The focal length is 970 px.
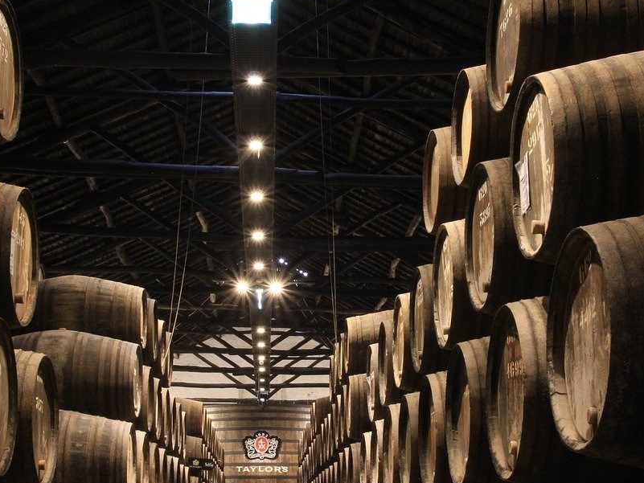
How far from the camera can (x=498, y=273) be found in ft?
14.5

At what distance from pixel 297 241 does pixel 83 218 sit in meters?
5.21

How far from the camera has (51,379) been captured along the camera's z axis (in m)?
5.52

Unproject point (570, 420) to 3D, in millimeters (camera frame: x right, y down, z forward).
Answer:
(870, 629, 3389)

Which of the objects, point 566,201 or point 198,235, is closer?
point 566,201

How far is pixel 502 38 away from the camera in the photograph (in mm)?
4594

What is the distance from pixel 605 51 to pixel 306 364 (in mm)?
30299

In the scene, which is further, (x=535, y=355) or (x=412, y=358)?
(x=412, y=358)

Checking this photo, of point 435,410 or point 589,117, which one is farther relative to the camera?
point 435,410

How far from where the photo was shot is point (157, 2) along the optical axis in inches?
484

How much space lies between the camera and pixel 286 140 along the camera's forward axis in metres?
18.0

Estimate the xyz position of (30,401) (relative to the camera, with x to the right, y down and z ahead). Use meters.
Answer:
(-1.54, 0.85, 5.08)

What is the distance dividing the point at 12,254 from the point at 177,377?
2860cm

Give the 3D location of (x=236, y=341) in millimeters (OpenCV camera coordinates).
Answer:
(-2937, 3435, 33167)

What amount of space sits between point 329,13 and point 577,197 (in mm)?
7417

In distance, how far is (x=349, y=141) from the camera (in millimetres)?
16984

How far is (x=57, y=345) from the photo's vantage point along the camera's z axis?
716cm

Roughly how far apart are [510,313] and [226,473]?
24.6 meters

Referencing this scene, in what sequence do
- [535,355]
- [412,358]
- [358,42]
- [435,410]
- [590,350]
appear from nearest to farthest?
[590,350] → [535,355] → [435,410] → [412,358] → [358,42]

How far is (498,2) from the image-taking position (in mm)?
4622

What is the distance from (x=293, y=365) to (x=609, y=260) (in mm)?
30893

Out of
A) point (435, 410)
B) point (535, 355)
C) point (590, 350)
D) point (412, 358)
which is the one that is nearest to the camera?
point (590, 350)

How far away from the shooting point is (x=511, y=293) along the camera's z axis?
444 cm
